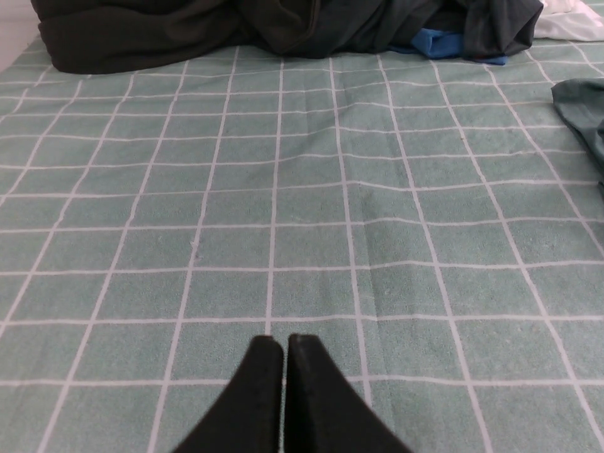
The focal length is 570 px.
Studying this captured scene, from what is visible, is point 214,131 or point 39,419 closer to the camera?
point 39,419

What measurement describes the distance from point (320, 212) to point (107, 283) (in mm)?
141

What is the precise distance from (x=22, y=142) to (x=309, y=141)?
0.23 meters

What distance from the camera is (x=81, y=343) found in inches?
11.44

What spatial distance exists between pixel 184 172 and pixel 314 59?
22.5 centimetres

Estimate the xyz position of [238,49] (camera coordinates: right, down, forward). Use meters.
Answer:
(-0.068, -0.187, 0.601)

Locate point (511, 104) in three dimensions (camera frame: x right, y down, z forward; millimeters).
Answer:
(174, -102, 486)

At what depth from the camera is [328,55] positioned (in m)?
0.58

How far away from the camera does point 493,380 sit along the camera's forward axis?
0.884 ft

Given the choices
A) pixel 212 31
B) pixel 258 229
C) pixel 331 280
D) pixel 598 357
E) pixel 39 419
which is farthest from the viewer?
pixel 212 31

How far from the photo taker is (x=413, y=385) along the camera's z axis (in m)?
0.27

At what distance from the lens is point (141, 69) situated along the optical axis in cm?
56.7

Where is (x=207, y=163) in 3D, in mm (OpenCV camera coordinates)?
(-72, -48, 428)

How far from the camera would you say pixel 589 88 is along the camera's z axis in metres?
0.47

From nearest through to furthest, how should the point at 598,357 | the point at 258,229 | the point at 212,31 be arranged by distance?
1. the point at 598,357
2. the point at 258,229
3. the point at 212,31

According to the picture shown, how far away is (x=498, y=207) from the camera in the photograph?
374 millimetres

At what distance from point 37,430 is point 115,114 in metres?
0.31

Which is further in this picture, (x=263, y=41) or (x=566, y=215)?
(x=263, y=41)

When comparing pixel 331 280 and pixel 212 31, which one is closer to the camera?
pixel 331 280

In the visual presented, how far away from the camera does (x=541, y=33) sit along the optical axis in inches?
23.46

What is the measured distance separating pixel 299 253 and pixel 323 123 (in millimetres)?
165

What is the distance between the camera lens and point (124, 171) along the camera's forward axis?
0.42 metres

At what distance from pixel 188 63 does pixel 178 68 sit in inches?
0.60
